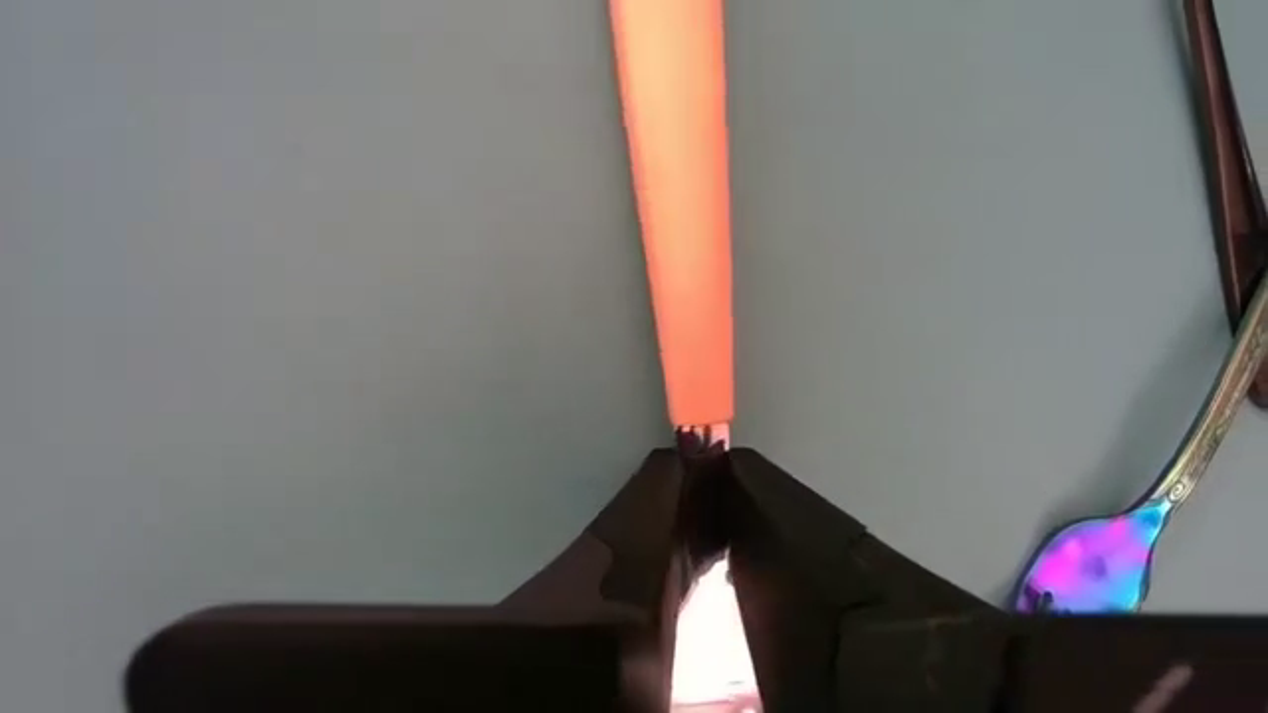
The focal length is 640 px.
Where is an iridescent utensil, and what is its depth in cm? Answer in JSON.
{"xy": [1084, 577], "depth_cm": 11.6}
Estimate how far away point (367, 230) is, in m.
0.093
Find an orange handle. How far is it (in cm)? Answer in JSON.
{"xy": [666, 30], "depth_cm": 8.0}
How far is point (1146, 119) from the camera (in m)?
0.122
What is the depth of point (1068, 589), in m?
0.115
